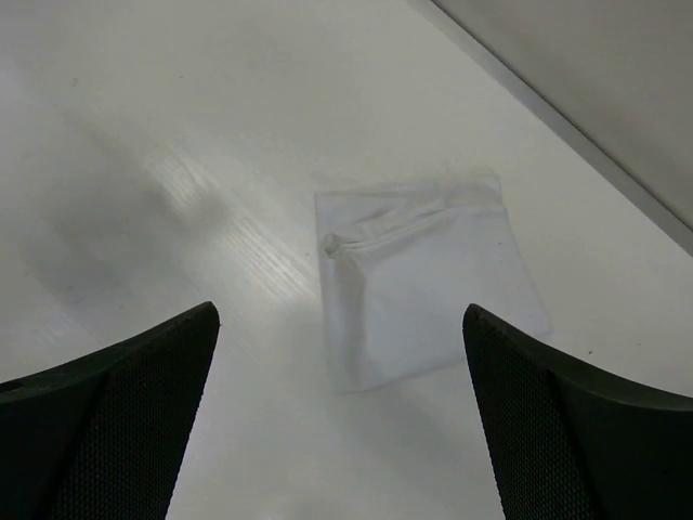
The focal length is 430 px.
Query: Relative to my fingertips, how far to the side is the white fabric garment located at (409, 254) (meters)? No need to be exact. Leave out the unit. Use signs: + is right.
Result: +0.06
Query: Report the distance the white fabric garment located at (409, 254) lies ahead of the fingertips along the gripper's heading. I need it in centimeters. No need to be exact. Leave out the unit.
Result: 18
